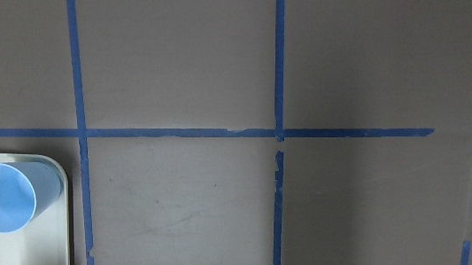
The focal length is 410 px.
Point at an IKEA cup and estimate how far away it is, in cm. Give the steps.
Location: (6, 195)
Edges: (12, 162), (12, 231)
Apparent size = 231 - 162 = 69 px
Physical size ≈ 7.6 cm
Depth = focal length · physical size / apparent size = 410 · 7.6 / 69 = 45.2 cm
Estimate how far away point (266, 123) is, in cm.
49.5
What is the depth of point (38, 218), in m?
0.52
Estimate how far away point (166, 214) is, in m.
0.52
